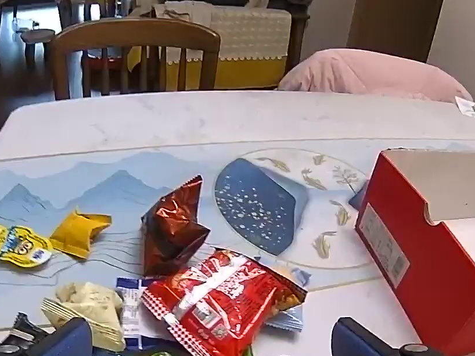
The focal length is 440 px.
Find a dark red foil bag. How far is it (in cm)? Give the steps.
Pixel: (173, 234)
Opposite edges: (142, 226), (202, 225)
Size in the image = √((202 − 142)² + (226 − 225)²) = 60 px
Real size ≈ 5.7 cm
Depth = focal length × real size / size in the image = 440 × 5.7 / 60 = 41.8 cm
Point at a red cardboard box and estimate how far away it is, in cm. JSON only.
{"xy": [460, 248], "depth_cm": 32.9}
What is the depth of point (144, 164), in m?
0.574
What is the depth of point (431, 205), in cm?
51.6
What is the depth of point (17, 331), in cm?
32.6
